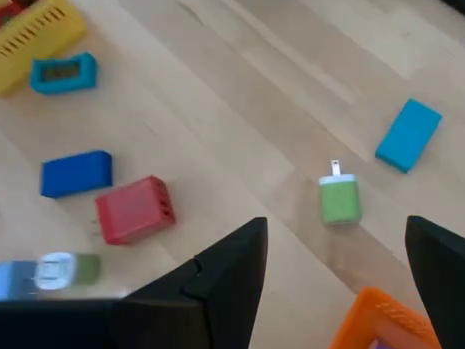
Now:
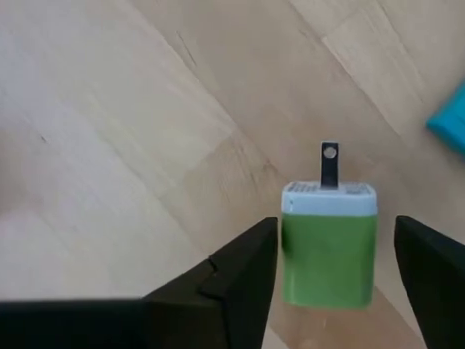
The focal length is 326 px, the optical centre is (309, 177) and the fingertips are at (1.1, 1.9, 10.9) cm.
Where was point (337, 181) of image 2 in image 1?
[339, 173]
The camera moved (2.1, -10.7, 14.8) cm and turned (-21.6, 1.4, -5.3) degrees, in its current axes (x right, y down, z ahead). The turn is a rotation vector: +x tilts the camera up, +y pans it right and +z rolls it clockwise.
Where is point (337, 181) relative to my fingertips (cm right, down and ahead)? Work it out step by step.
Match in image 1: (339, 173)
Lens distortion: small
Corrected for the turn = (339, 173) rotated by (21.6, -1.4, 5.3) degrees = (339, 46)
Parallax in y = 46 - 181 = -135 px
Pixels from centre = 46 - 177 = -131 px
Depth = (focal length * move down - pixels from centre * move ahead) / parallax = (326 * (-10.7) - (-131) * 14.8) / (-135) = (-3488.2 - (-1938.8)) / (-135) = -1549.4 / (-135) = 11.5 cm
Right of the camera = (x - centre x) * depth / focal length = (337 - 309) * 11.5 / 326 = 1.0 cm
Down from the camera = (y - centre y) * depth / focal length = (181 - 177) * 11.5 / 326 = 0.1 cm
Offset = (right, down, depth) - fingertips = (1.0, 0.1, 11.5) - (1.1, 1.9, 10.9) = (-0.1, -1.8, 0.6) cm
Between the fingers? maybe
